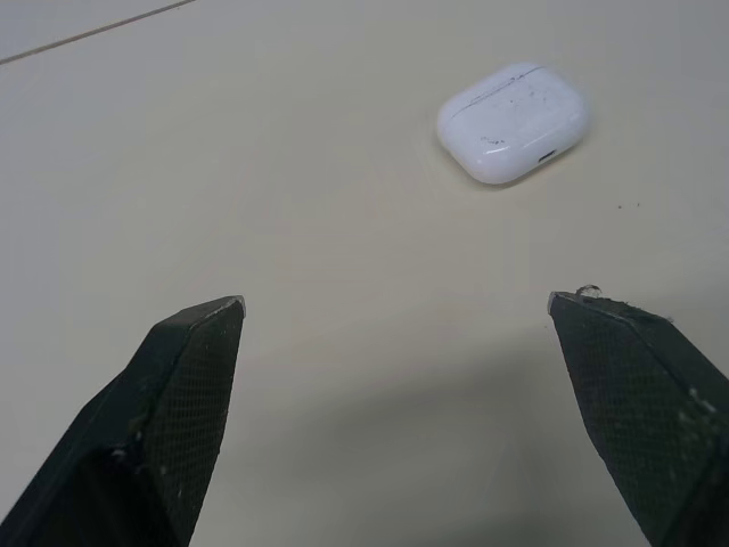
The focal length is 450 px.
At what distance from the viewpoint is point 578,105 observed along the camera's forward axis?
0.160m

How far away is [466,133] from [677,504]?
13.3cm

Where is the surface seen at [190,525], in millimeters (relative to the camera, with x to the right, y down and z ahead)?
(-27, 38, 67)

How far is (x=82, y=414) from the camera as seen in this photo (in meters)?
0.061

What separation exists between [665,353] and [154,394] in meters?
0.074

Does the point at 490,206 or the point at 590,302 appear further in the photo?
the point at 490,206

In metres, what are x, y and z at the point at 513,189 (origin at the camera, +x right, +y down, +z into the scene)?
(0.054, -0.032, 0.165)

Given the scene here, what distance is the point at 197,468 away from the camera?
6.9 centimetres

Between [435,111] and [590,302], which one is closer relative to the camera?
[590,302]

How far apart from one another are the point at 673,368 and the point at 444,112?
0.433 feet

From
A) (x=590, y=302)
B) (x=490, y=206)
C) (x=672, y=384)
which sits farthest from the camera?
(x=490, y=206)

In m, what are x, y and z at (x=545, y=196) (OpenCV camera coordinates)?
(0.064, -0.028, 0.161)

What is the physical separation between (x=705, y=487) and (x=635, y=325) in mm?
24

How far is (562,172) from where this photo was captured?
16.4cm

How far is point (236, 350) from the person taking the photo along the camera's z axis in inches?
3.70

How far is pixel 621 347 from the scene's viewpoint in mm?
73

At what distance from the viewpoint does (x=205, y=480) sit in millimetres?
72

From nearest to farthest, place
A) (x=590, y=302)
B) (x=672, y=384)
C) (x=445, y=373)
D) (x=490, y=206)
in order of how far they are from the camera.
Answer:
1. (x=672, y=384)
2. (x=590, y=302)
3. (x=445, y=373)
4. (x=490, y=206)

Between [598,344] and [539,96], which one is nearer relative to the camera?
[598,344]

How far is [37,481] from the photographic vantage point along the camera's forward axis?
0.057 m

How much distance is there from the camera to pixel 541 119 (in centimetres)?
16.2

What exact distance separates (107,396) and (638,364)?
0.260 ft

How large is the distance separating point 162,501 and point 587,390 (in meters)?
0.075
